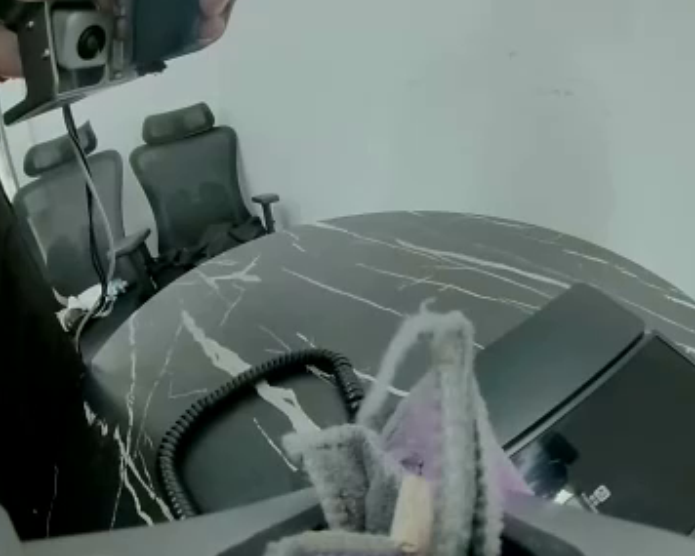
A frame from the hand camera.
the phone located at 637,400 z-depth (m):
0.08
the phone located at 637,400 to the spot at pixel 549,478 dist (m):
0.05
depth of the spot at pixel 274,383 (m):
0.23
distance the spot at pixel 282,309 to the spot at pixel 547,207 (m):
0.67
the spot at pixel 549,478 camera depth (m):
0.08
